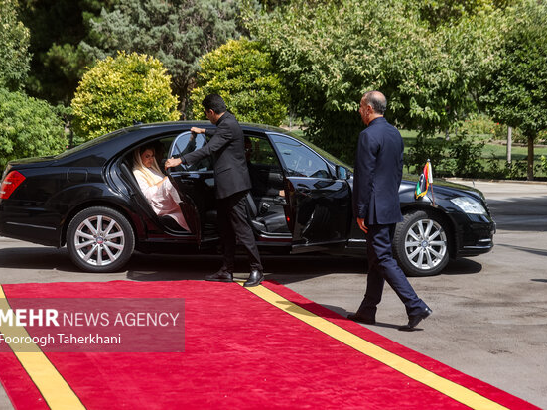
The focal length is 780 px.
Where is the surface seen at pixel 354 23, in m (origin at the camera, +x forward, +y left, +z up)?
(24.60, -2.56, 5.71)

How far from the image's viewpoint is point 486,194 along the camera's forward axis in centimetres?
2204

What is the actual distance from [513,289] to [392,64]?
55.4 feet

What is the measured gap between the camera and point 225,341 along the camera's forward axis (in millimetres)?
5867

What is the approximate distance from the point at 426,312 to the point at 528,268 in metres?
3.73

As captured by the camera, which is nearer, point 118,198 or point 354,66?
point 118,198

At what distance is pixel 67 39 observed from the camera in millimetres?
40605

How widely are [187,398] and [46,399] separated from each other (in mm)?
806

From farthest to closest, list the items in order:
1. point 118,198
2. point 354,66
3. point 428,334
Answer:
point 354,66 → point 118,198 → point 428,334

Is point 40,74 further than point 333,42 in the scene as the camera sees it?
Yes

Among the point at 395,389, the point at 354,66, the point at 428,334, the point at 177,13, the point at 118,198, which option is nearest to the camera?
the point at 395,389

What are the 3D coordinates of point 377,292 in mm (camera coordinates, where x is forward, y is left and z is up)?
(6592, -878, -735)

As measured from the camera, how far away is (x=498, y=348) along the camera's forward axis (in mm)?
5874

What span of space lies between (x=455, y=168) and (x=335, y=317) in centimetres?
2376

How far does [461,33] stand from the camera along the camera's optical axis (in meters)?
26.0

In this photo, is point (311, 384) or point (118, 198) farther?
point (118, 198)

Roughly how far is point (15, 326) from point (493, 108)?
24.4 metres

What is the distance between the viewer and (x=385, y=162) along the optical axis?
631 centimetres

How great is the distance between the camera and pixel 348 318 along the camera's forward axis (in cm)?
678

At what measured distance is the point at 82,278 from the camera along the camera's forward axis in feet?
27.6

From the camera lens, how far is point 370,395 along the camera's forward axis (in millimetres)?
4708

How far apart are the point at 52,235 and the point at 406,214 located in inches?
155

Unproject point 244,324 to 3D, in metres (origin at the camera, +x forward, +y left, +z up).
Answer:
(6.45, 0.24, -0.98)
